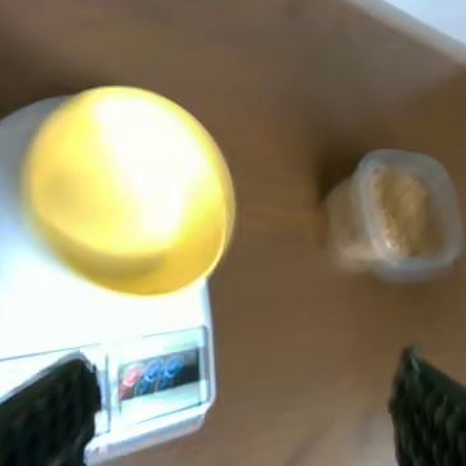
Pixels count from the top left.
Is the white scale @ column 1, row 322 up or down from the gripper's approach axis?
down
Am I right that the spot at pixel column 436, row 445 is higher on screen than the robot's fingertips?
no
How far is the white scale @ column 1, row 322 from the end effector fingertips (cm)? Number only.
18.7
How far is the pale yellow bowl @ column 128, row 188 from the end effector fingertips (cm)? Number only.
20.2
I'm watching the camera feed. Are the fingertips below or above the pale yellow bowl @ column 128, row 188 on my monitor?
below
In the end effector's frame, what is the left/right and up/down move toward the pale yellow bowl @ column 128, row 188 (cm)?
7.7 left, then 2.1 down
